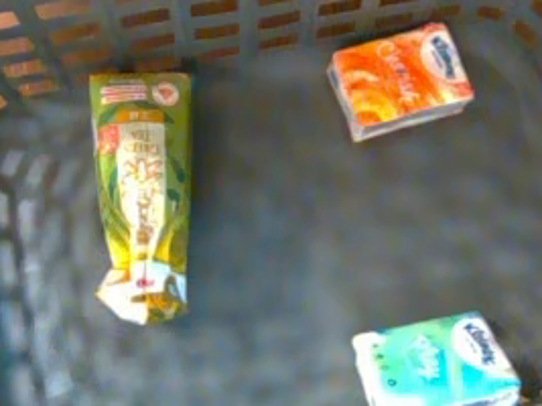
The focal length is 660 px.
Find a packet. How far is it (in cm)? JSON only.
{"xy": [137, 102], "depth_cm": 35.9}
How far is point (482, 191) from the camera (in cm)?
40.3
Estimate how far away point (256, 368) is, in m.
0.370
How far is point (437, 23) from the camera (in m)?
0.402
